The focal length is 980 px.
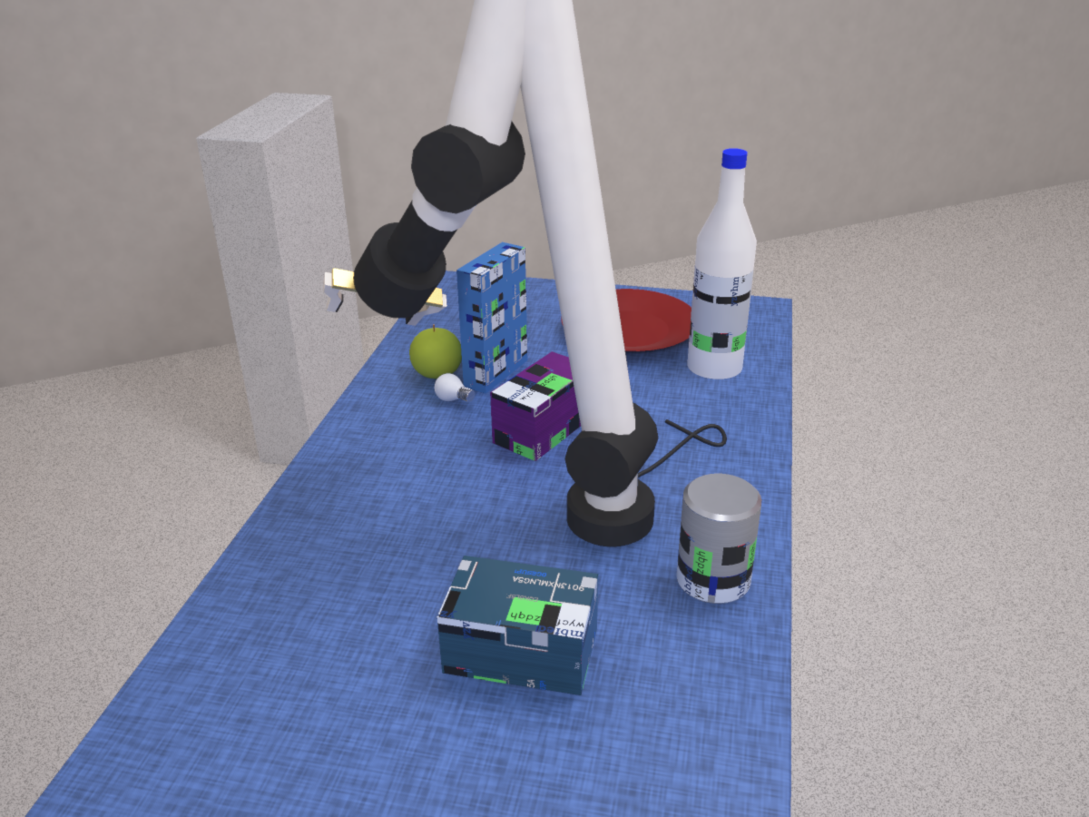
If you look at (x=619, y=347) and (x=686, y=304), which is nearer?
(x=619, y=347)

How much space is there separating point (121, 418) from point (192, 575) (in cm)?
84.5

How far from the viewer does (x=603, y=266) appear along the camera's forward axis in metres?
0.915

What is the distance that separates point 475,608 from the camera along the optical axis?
0.863m

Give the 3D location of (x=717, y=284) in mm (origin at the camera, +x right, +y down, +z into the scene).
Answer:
(222, -159, 1266)

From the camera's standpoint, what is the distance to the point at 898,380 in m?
3.158

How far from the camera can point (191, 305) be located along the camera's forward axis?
129.67 inches

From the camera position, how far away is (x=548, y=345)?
1424 millimetres

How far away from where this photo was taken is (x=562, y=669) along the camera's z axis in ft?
2.812

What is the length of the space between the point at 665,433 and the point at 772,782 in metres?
0.511

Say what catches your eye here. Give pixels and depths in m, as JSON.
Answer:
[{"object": "can", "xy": [718, 537], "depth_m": 0.919}, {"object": "bulb", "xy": [452, 388], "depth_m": 1.271}]

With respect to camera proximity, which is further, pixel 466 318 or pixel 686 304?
pixel 686 304

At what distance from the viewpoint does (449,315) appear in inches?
59.41

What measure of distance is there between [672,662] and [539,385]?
0.401 m

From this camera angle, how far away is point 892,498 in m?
2.632

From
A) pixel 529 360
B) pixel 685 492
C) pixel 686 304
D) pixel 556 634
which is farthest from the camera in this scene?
pixel 686 304

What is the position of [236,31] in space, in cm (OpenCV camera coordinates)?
(-92.1, -112.8, 294.2)

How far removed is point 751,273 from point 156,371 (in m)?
2.512
